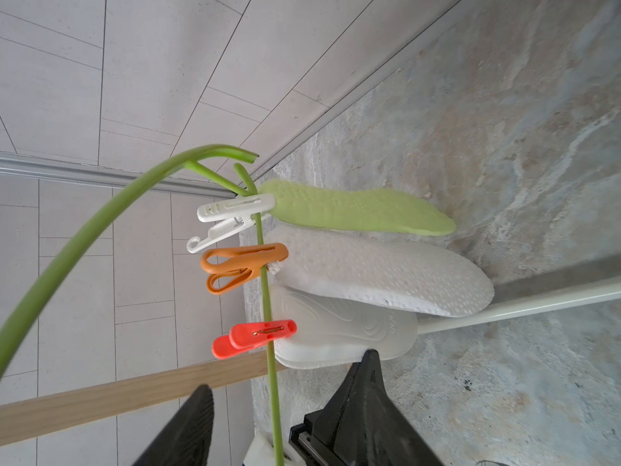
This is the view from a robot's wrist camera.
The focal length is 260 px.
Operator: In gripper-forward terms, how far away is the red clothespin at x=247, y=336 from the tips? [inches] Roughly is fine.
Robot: roughly 2 inches
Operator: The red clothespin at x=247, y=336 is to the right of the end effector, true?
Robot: no
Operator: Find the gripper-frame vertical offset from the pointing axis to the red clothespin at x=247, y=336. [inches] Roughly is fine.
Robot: down: 1 inch
